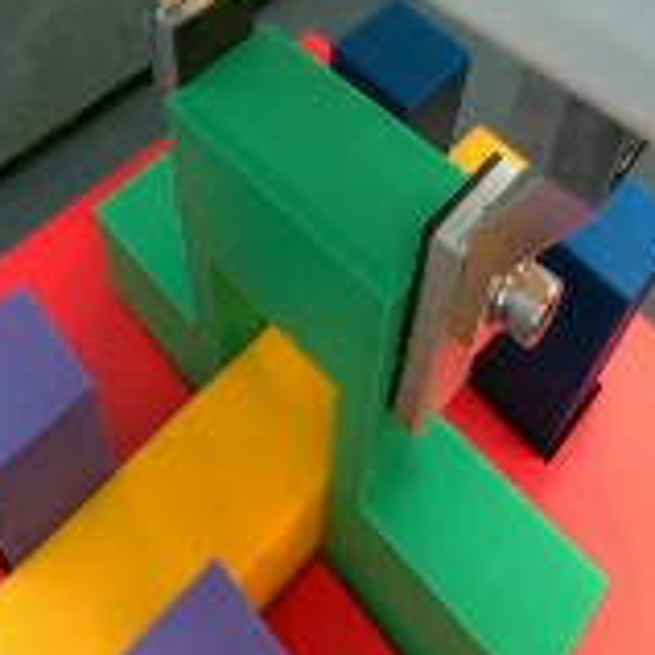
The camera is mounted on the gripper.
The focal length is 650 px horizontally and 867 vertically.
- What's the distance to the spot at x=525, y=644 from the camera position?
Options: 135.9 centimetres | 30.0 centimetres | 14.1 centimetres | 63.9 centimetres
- 14.1 centimetres
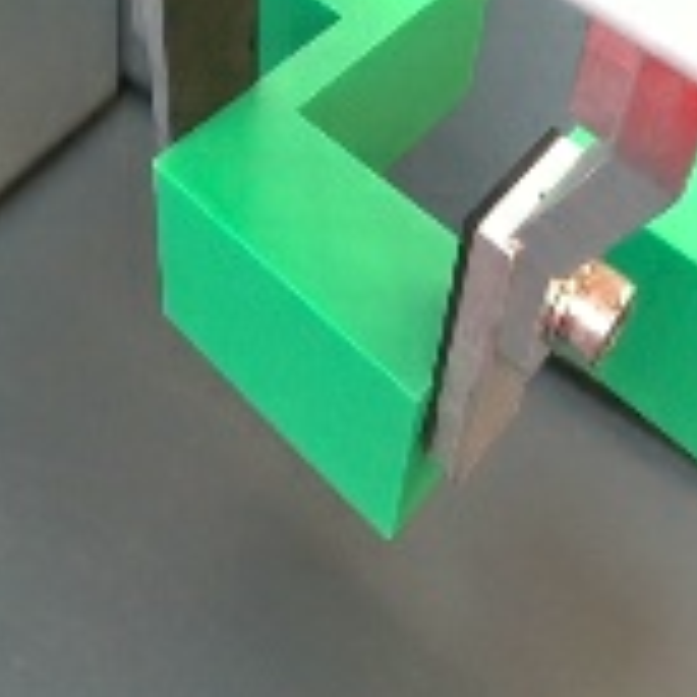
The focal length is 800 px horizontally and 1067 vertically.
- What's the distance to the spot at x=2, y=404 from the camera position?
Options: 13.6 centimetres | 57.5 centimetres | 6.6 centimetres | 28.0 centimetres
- 28.0 centimetres
